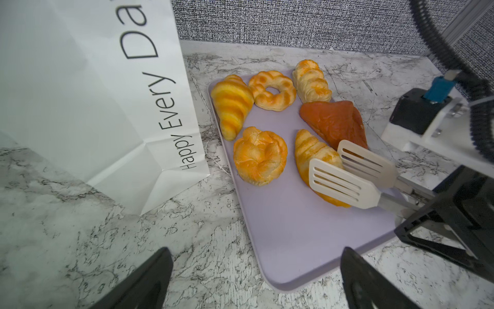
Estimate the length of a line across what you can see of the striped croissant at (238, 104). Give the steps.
Real span ≈ 7.7 cm
Edges: (215, 112), (253, 100)
Apparent span = √((253 − 215)² + (112 − 100)²) = 40 px
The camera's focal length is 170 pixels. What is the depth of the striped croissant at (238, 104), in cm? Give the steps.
Depth = focal length × real span / apparent span = 170 × 7.7 / 40 = 32.7 cm
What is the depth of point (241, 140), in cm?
27.3
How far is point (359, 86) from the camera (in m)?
0.447
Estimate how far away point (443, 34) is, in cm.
55.6
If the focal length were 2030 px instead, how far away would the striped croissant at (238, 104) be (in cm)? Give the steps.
Depth = focal length × real span / apparent span = 2030 × 7.7 / 40 = 390.8 cm
